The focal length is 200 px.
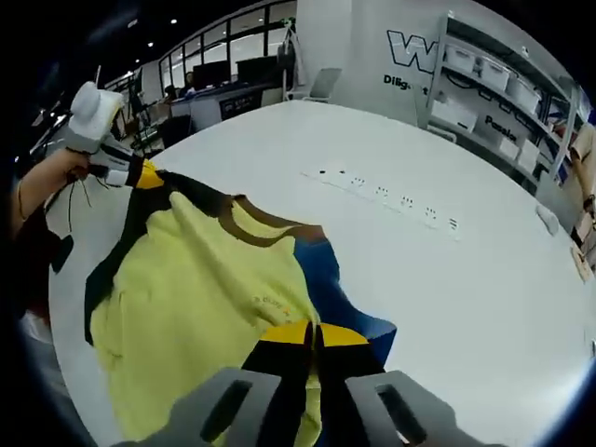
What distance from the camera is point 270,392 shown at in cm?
4.6

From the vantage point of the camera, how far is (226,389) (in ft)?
0.147

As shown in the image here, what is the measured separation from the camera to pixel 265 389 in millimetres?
48

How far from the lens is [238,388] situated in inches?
1.88

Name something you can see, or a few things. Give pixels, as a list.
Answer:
- garment (186,289)
- bench (448,279)

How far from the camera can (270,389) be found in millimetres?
48
